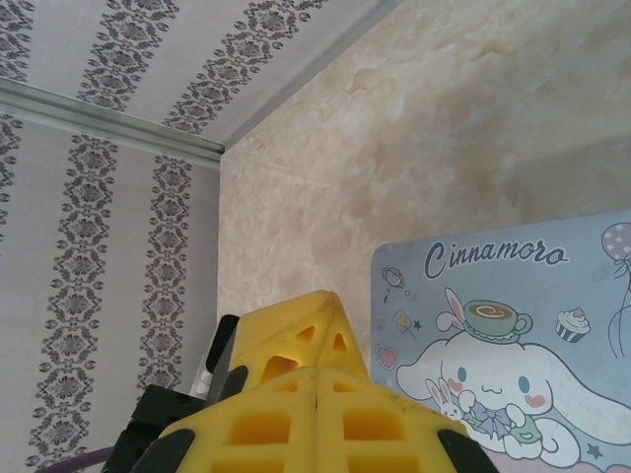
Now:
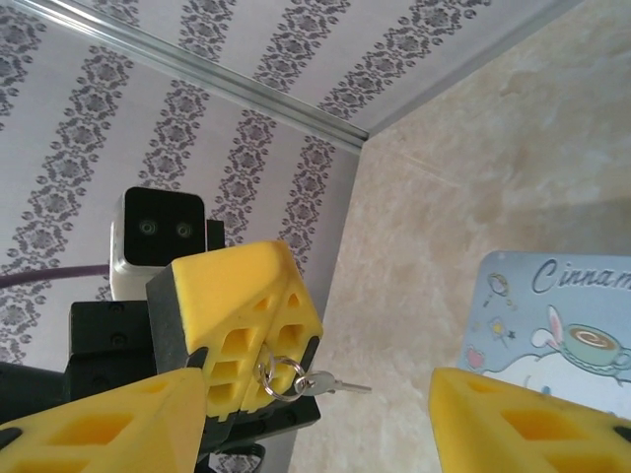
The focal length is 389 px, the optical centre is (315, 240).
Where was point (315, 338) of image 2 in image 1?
moved
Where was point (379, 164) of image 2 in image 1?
[241, 175]
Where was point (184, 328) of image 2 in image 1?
moved
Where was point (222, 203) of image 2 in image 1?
[67, 248]
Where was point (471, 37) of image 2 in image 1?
[310, 40]
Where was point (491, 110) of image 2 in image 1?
[343, 108]
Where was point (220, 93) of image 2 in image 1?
[36, 118]
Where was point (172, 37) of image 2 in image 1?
out of view
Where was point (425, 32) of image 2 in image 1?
[264, 36]
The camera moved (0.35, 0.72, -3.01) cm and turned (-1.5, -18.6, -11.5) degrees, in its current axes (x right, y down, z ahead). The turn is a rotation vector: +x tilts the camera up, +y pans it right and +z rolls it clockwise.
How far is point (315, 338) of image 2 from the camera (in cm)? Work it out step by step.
Match in image 1: it moved, so can't triangulate
Depth: about 14.3 cm
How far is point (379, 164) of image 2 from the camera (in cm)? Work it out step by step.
Match in image 1: (241, 175)
Lens distortion: small
Corrected for the turn = (241, 175) rotated by (1.5, 18.6, 11.5) degrees = (383, 164)
Shift in x = 383 - 379 = 4 px, too small to triangulate
Depth: about 67.5 cm
